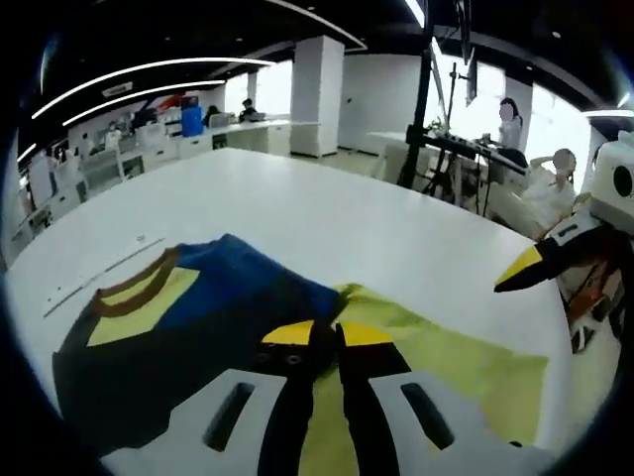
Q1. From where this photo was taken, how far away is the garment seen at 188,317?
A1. roughly 141 millimeters

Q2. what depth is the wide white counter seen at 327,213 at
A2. roughly 321 millimeters

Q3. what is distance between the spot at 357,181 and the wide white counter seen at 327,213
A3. roughly 178 millimeters

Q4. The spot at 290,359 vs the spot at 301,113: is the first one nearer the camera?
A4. yes

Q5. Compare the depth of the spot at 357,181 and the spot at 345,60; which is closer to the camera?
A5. the spot at 357,181

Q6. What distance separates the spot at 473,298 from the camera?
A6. roughly 180 millimeters

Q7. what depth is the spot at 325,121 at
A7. roughly 3932 millimeters

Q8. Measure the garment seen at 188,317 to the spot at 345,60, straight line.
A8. roughly 5743 millimeters

